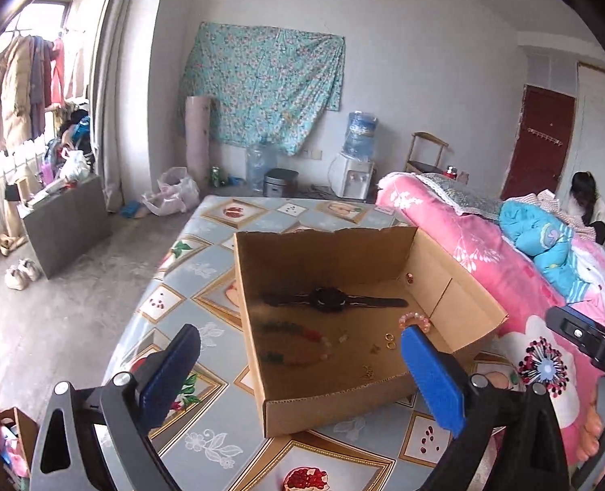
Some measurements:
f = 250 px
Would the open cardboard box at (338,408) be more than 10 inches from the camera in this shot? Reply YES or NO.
NO
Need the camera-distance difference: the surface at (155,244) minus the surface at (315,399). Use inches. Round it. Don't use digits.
forty-two inches
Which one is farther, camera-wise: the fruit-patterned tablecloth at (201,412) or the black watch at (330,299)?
the black watch
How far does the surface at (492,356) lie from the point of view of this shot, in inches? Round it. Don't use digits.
eleven inches
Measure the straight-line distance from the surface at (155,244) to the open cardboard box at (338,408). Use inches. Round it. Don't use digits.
fifty-three inches
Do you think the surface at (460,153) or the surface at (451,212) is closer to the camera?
the surface at (451,212)
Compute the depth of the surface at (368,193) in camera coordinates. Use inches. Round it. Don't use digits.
eighty-six inches
